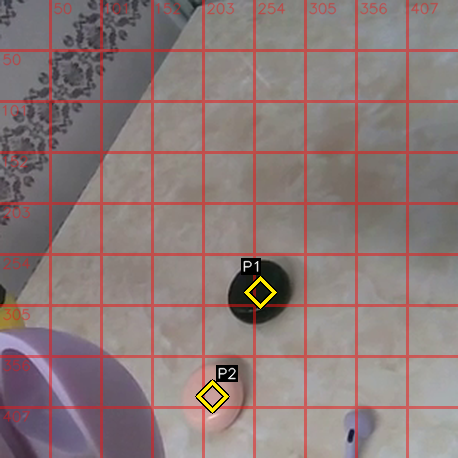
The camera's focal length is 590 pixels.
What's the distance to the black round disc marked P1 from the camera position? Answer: about 415 millimetres
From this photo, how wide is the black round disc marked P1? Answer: about 49 millimetres
